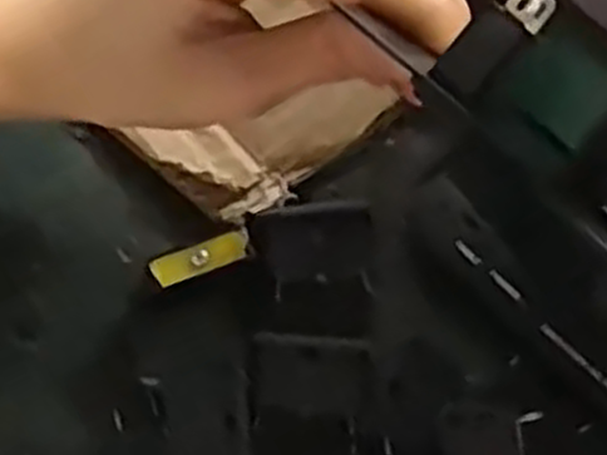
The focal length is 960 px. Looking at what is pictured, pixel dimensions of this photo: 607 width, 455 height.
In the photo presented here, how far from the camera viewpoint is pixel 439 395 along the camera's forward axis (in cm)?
28.8

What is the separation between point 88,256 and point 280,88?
0.356 feet

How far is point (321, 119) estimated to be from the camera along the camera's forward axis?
1.050 feet

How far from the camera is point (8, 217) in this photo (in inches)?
12.28

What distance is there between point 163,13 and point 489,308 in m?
0.140

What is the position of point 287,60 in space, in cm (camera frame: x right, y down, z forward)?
(-0.4, -4.0, 22.8)

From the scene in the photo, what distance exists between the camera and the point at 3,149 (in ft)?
1.042

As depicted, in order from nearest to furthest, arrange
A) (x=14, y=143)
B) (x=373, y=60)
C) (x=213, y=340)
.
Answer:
(x=373, y=60), (x=213, y=340), (x=14, y=143)

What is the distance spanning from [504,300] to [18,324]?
0.500 feet

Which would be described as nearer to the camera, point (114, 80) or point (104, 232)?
point (114, 80)

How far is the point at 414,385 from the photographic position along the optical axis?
287 mm

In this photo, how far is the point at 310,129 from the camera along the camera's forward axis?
319 mm

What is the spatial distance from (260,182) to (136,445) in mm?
91

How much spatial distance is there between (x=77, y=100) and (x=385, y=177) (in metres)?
0.113

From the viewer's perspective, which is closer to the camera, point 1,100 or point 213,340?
point 1,100

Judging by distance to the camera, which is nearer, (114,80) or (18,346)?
(114,80)

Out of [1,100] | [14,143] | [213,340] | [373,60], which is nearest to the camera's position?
[373,60]

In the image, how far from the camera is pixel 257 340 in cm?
28.8

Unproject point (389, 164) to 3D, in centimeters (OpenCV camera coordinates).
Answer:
(2.9, -2.1, 32.3)

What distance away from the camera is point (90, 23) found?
236 millimetres

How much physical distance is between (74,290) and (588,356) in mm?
161

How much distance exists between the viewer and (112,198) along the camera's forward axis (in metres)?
0.314

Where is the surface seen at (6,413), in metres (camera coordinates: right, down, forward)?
(-0.089, 0.056, 0.286)
